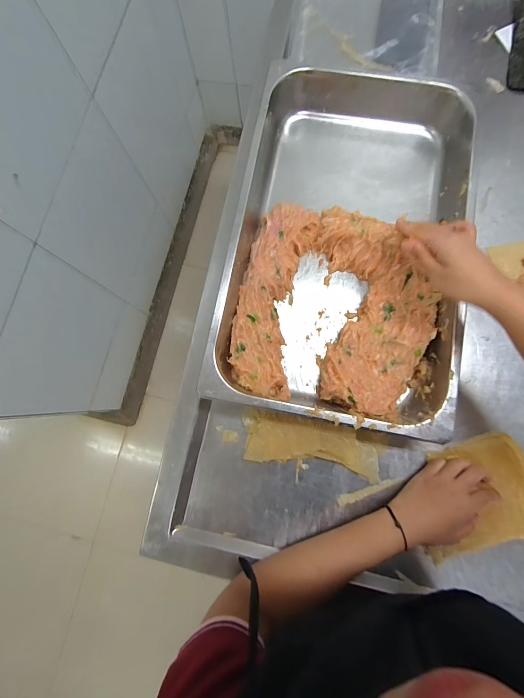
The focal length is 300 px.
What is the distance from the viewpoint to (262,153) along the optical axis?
0.450 m

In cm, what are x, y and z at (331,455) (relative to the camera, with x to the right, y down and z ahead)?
(9.7, 14.8, 41.5)

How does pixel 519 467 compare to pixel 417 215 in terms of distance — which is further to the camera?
pixel 417 215

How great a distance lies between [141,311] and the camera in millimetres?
1208

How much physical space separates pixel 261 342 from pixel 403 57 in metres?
0.559

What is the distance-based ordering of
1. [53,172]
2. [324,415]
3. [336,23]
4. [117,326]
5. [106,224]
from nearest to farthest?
1. [324,415]
2. [336,23]
3. [53,172]
4. [106,224]
5. [117,326]

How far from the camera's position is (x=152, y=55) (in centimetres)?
90.9

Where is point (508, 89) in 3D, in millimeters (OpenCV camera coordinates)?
(415, -437, 502)

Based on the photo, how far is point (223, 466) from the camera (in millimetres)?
434

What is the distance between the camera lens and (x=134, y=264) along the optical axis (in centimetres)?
109.0

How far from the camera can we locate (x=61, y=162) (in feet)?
2.273

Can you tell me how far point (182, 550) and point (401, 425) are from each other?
1.109 feet

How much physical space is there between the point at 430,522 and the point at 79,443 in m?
2.064

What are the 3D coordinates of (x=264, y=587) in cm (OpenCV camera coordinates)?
(0.3, 27.6, 34.4)

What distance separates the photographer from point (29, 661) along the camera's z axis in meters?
1.147

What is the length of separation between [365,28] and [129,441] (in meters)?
1.423

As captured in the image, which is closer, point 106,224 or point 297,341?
point 297,341

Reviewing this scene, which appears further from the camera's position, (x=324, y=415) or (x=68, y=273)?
(x=68, y=273)

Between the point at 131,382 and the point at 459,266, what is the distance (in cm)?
122.8

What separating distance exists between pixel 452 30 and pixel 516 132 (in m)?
0.218

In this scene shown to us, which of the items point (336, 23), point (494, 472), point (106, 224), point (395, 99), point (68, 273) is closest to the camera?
point (494, 472)

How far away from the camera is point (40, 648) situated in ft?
3.857

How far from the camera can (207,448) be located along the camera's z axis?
436mm
